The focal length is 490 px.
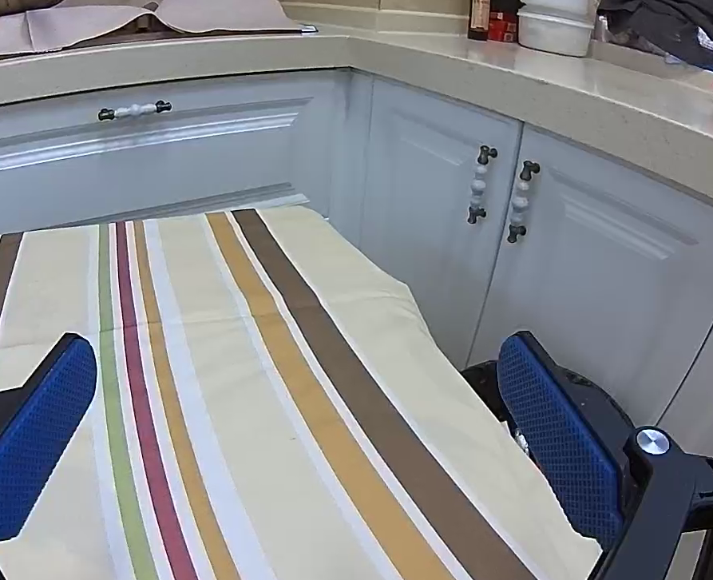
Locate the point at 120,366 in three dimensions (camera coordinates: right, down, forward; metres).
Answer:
(-0.172, 0.062, 0.335)

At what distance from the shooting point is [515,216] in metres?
0.638

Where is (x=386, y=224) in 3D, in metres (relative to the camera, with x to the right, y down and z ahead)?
(0.056, -0.123, 0.924)

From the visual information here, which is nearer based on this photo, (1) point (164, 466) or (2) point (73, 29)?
(1) point (164, 466)

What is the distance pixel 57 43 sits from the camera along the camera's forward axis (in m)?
0.580

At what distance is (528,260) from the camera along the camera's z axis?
2.200 ft

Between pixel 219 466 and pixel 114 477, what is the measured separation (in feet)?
0.211

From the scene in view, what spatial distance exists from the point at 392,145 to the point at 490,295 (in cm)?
31.1

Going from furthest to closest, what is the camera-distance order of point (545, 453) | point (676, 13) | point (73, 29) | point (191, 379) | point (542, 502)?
1. point (676, 13)
2. point (73, 29)
3. point (191, 379)
4. point (542, 502)
5. point (545, 453)

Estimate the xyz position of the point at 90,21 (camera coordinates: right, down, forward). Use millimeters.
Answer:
(-423, -418, 619)

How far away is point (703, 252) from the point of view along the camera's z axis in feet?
1.478

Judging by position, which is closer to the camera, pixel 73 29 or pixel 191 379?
pixel 191 379

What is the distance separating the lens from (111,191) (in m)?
0.717

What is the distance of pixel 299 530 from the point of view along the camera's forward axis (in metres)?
0.251

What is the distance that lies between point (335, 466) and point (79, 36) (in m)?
0.711

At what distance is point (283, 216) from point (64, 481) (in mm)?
399

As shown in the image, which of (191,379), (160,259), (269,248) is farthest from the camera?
(269,248)

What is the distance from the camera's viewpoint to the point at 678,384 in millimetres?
512

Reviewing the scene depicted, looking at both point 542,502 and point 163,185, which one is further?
point 163,185

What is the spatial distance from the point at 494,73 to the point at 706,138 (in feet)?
0.977

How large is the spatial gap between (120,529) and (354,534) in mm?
128

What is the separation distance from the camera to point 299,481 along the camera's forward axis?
0.279 m

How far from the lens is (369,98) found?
84.8cm
